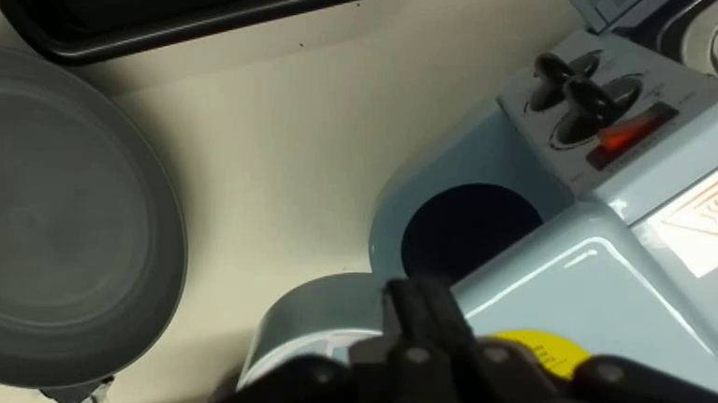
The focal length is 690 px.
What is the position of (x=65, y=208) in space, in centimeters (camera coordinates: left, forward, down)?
(20.5, 46.2, 0.5)

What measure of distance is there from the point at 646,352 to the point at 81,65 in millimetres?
359

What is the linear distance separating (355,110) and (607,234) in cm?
22.5

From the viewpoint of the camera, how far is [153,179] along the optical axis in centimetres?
44.1

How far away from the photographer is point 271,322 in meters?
0.317

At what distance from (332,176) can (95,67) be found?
168 millimetres

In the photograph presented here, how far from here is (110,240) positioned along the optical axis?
469 millimetres

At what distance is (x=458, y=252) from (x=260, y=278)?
14.5 centimetres

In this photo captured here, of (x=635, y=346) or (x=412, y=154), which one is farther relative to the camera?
(x=412, y=154)

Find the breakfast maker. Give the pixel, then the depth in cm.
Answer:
[630, 282], 25.0 cm

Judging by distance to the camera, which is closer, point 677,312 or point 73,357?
point 677,312

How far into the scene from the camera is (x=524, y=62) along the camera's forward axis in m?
0.427

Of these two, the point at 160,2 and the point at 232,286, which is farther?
the point at 232,286

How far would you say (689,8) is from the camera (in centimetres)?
33.1

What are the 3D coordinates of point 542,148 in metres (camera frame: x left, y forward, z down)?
(-0.078, 0.309, -0.023)

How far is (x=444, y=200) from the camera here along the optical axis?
0.416 m

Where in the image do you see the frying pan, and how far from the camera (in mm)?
(36,208), 462 mm

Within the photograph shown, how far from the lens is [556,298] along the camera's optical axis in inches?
9.93

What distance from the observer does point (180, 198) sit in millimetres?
463
